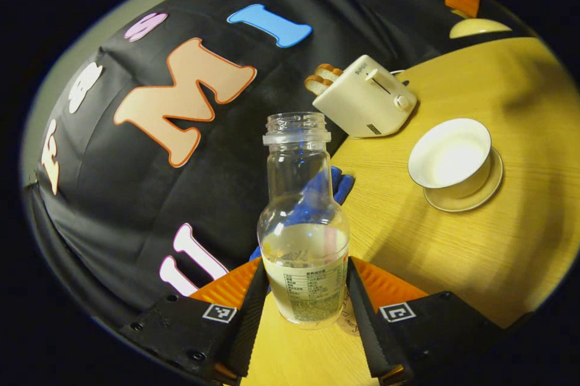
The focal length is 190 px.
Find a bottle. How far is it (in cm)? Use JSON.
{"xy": [304, 222], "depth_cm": 9.7}
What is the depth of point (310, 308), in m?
0.10
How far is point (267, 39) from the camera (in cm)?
43.5
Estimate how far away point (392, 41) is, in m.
0.46
